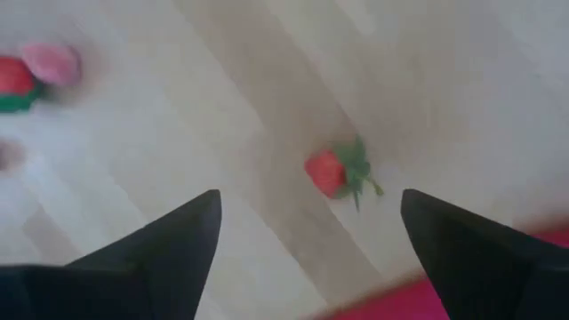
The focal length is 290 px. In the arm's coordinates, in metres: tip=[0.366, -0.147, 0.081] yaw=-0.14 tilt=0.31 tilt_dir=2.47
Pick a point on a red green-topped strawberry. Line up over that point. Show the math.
Red green-topped strawberry: pixel (339, 168)
Spot straight below the gripper: (328, 172)
Offset right in the image ≈ 0.006 m
Offset up in the image ≈ 0.003 m
Image right, in the arm's axes = (cos(yaw), sin(yaw)) = (cos(-0.14), sin(-0.14)) = (0.990, -0.140)
Image up, in the arm's axes = (-sin(yaw), cos(yaw)) = (0.140, 0.990)
Move = offset right × image right + offset up × image up = 0.006 × (0.990, -0.140) + 0.003 × (0.140, 0.990) = (0.006, 0.002) m
New position = tip + move = (0.366, -0.147) + (0.006, 0.002) = (0.372, -0.145) m
Distance to move = √(0.006² + 0.002²) = 0.006 m
Lined up already (within 0.02 m)? 0.006 < 0.02, so yes
